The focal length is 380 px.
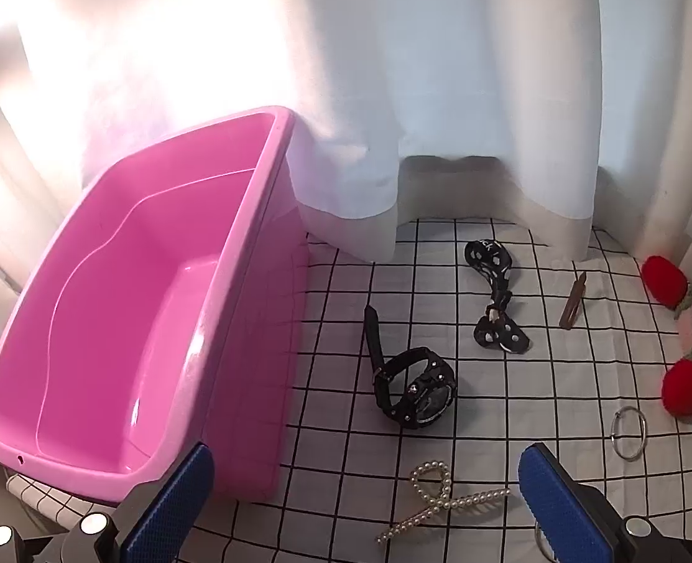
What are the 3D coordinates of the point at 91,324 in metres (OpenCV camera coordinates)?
(-0.277, 0.036, 0.348)

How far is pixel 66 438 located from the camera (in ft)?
0.91

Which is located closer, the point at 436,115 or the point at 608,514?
the point at 608,514

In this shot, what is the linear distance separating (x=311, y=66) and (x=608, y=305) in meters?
0.38

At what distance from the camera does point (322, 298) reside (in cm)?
42.7

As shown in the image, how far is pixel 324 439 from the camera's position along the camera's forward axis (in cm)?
32.4

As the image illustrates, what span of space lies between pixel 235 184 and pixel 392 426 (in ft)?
1.01

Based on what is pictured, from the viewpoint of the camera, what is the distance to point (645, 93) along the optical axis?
0.26m

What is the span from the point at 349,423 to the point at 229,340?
0.16 m

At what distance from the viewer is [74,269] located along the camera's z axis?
1.096 feet

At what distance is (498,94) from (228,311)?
329 mm

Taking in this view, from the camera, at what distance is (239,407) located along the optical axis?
23.5 cm

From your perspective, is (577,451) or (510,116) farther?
(510,116)

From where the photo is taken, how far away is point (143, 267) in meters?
0.44

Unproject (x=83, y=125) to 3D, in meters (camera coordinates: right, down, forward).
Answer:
(-0.295, -0.187, 0.332)

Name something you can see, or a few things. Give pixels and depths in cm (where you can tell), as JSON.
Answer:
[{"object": "black watch", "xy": [417, 385], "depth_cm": 28.4}, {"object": "black dotted bow", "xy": [495, 304], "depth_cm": 35.2}, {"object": "empty pink bin", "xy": [131, 320], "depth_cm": 41.1}, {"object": "brown hair clip", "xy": [574, 301], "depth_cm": 35.2}, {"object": "strawberry headband", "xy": [691, 332], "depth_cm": 27.6}, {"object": "small silver ring", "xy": [630, 433]}]

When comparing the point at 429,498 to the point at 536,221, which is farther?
the point at 536,221

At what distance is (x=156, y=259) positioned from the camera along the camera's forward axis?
1.524ft
